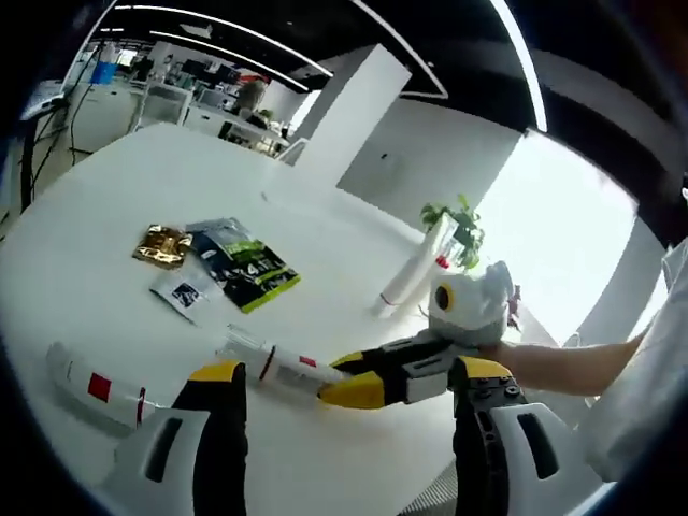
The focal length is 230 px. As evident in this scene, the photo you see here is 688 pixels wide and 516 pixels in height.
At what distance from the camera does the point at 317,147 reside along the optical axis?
2.614 meters

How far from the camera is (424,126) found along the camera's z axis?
2.933 m

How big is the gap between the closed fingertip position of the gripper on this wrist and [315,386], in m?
0.067

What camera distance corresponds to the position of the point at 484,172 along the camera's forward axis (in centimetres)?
227.7

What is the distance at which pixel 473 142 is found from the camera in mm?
2394

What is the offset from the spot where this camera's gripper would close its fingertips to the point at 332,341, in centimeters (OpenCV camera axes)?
(-1.7, 4.6, 12.7)

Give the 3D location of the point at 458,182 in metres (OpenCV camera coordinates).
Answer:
(1.357, -0.943, 2.502)

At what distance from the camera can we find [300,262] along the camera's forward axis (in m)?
0.355

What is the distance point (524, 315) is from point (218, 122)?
3.522 m

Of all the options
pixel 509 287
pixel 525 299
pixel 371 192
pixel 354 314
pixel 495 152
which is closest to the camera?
pixel 509 287

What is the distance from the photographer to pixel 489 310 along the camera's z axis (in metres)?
0.168

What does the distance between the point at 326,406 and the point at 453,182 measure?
2927mm

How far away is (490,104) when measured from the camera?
2.143m

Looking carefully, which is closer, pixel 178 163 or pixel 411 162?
pixel 178 163

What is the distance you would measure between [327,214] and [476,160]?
2.602 meters

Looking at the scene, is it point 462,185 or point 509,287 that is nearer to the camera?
point 509,287

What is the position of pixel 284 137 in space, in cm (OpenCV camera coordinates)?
(-103.3, -191.4, 315.1)

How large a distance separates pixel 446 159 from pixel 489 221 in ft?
3.416

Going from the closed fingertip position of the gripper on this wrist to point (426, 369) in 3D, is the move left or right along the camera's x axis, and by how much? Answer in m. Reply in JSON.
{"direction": "right", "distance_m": 0.063}

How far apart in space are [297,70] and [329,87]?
2.683 m

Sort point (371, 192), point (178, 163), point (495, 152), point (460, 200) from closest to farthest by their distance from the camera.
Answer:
point (178, 163) → point (460, 200) → point (495, 152) → point (371, 192)

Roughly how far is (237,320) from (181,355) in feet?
0.233

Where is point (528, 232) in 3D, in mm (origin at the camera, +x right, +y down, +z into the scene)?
(1907, -268, 1871)

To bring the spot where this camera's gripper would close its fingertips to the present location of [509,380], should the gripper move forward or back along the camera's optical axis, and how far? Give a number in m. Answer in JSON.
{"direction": "back", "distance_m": 0.056}

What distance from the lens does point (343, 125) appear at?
2555 mm

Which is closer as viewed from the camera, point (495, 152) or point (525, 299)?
point (525, 299)

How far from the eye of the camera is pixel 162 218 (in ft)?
0.749
